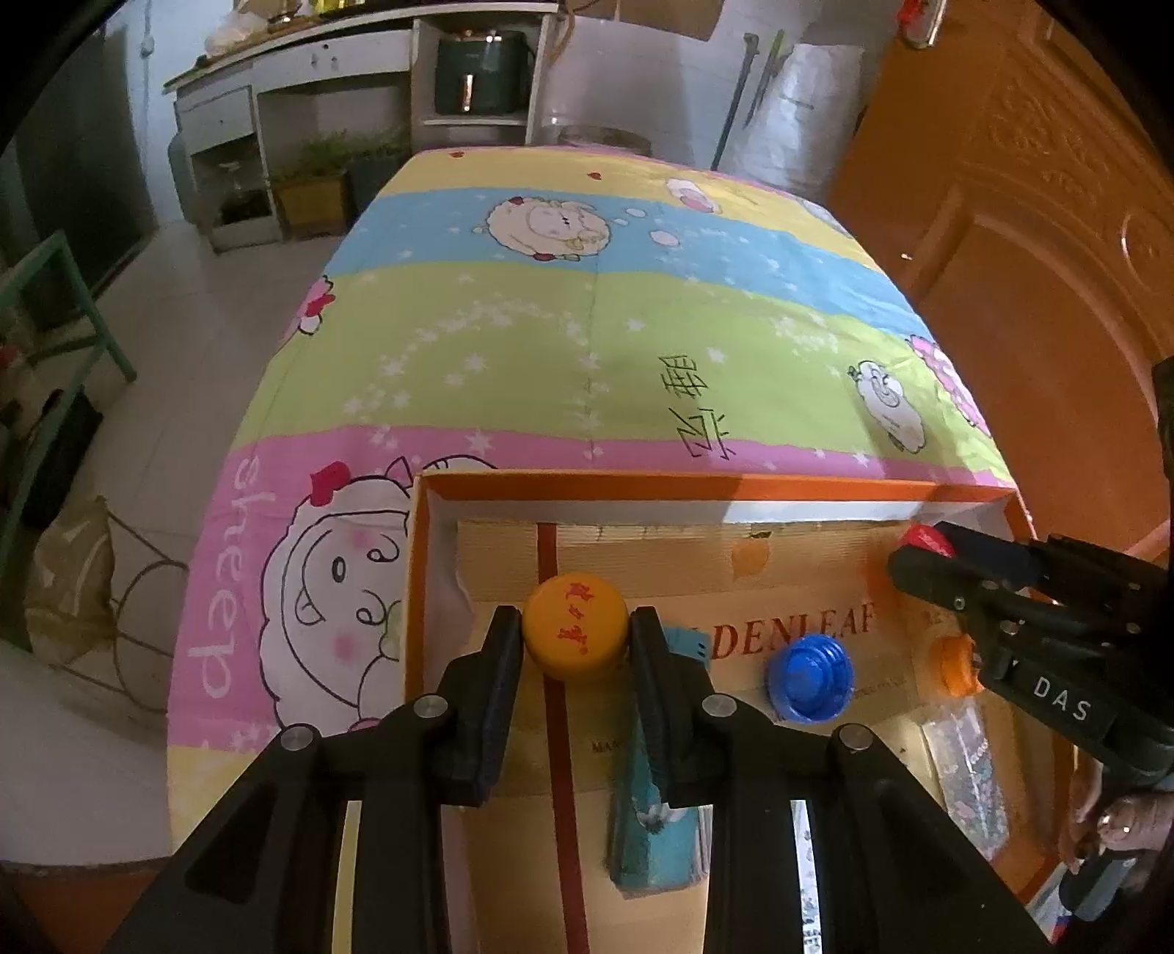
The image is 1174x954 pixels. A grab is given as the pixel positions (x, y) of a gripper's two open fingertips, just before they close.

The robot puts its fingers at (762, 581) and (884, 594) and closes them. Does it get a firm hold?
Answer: No

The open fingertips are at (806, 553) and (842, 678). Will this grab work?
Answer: No

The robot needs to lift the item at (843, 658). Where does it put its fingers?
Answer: [[786, 616], [814, 751]]

